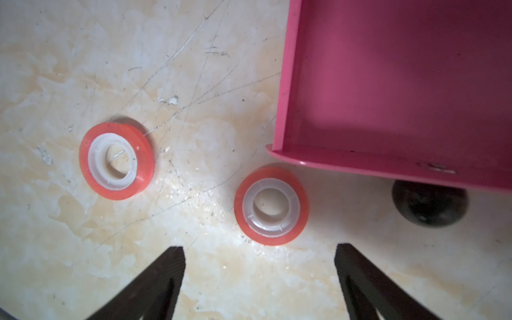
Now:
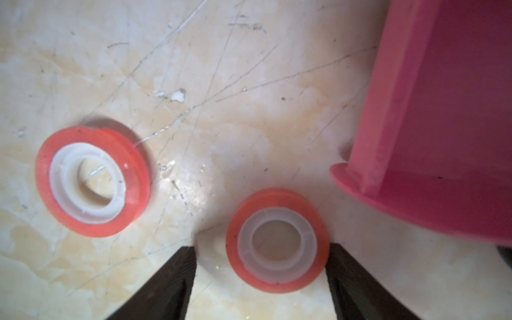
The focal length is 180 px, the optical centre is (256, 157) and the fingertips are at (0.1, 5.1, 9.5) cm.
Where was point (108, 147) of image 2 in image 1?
[127, 135]
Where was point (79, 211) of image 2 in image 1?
[105, 181]
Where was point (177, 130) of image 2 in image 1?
[172, 123]
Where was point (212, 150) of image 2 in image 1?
[196, 137]
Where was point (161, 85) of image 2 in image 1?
[162, 94]
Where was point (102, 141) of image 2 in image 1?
[123, 131]
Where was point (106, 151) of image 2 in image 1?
[125, 138]
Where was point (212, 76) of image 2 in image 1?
[195, 86]
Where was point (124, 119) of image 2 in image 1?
[137, 117]
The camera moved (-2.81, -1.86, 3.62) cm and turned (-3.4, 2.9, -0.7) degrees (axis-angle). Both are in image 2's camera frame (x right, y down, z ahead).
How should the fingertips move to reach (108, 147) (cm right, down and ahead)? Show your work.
In image 1: (127, 135)
Lens distortion: small, but non-square pixels can throw off triangulation
Depth ≈ 8.6 cm
Right of the camera = (x − centre x) × depth / focal length = (108 − 256) × 8.6 / 180 = -7.1 cm
Down from the camera = (y − centre y) × depth / focal length = (147 − 157) × 8.6 / 180 = -0.5 cm
Offset = (right, down, depth) − fingertips = (-7.1, -0.5, 8.6) − (0.1, 5.1, 9.5) = (-7.2, -5.6, -0.9) cm
Between the fingers? no
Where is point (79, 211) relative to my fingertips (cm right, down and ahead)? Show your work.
In image 1: (105, 181)
Lens distortion: small
Without the rotation = (105, 181) rotated by (3.4, -2.9, 0.7) degrees = (90, 169)
Shift in y = 169 − 211 = -42 px
Pixels from centre = 169 − 157 = 12 px
Depth = (focal length × move down − pixels from centre × move ahead) / shift = (180 × (-1.86) − 12 × 3.62) / (-42) = (-334.8 − 43.44) / (-42) = -378.24 / (-42) = 9.0 cm
Right of the camera ≈ -8.9 cm
Down from the camera ≈ 2.5 cm
Offset = (right, down, depth) − fingertips = (-8.9, 2.5, 9.0) − (0.1, 5.1, 9.5) = (-9.0, -2.6, -0.5) cm
Between the fingers? no
